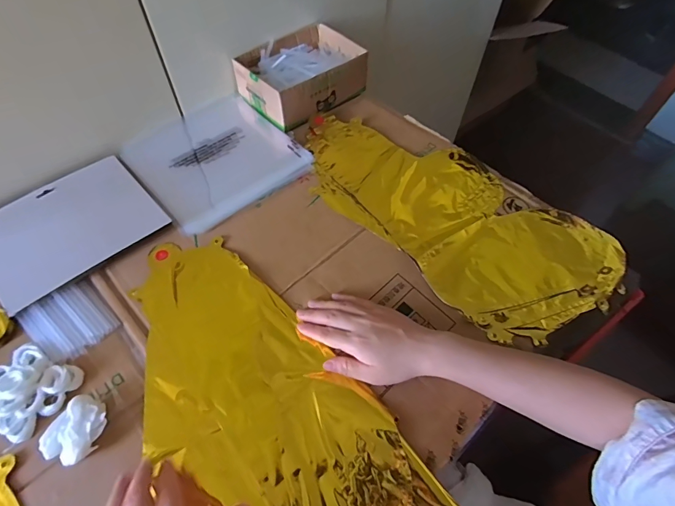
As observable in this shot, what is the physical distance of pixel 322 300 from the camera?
1.506 feet

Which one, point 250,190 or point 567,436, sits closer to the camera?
point 567,436

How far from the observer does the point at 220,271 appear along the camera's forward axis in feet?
1.550

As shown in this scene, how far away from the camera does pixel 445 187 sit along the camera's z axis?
0.567 meters

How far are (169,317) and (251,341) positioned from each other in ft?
0.335

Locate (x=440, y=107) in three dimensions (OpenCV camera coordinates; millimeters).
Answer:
(356, -500, 1344)

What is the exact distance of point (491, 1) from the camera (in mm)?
1098

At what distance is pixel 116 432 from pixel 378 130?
1.777ft

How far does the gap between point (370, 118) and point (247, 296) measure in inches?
14.92

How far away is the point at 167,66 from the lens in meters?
0.572

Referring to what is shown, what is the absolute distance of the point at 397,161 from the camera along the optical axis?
58.2 cm

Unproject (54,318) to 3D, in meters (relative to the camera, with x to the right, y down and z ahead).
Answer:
(-0.312, 0.072, 0.438)

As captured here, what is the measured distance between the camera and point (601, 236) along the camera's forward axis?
53.9 centimetres

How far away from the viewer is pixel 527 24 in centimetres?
146.5

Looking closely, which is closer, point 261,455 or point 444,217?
point 261,455

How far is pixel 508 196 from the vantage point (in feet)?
1.862

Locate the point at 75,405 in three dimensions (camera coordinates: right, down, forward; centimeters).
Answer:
(-24.9, 14.5, 37.5)

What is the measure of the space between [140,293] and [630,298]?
2.923 feet

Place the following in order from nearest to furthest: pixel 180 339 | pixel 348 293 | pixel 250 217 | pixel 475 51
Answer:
pixel 180 339 < pixel 348 293 < pixel 250 217 < pixel 475 51

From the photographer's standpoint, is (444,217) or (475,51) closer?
(444,217)

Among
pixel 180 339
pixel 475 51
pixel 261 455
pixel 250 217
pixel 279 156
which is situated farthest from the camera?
pixel 475 51

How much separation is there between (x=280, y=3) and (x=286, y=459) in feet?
2.240

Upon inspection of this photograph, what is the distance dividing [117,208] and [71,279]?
0.347ft
